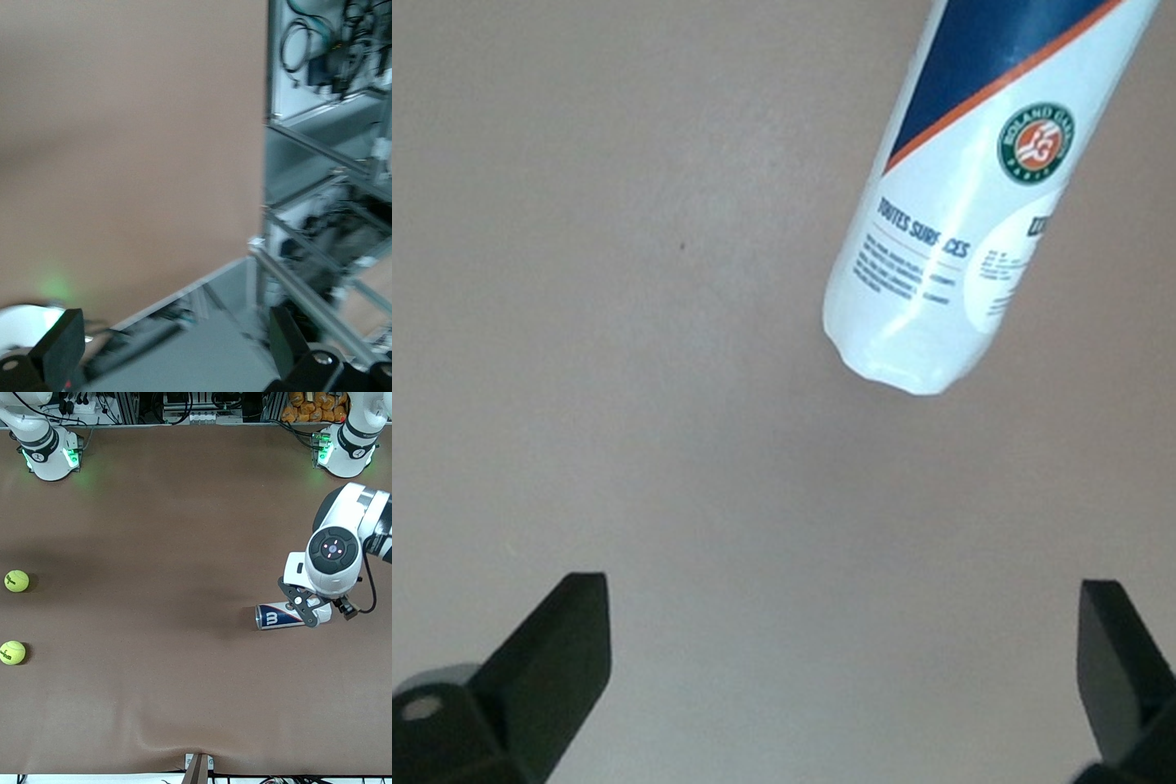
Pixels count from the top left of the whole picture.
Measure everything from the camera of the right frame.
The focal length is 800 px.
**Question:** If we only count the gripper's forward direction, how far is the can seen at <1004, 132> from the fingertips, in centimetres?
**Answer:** 12.1 cm ahead.

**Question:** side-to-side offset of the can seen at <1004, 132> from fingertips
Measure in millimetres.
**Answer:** 47 mm right, roughly.

